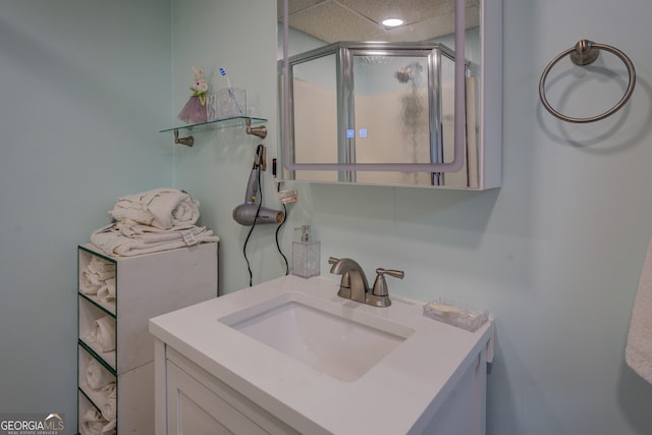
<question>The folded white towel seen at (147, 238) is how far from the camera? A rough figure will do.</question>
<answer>around 4 feet</answer>
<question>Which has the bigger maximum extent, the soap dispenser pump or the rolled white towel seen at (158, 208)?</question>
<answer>the rolled white towel</answer>
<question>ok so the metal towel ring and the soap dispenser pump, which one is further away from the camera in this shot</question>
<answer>the soap dispenser pump</answer>
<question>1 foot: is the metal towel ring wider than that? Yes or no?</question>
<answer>no</answer>
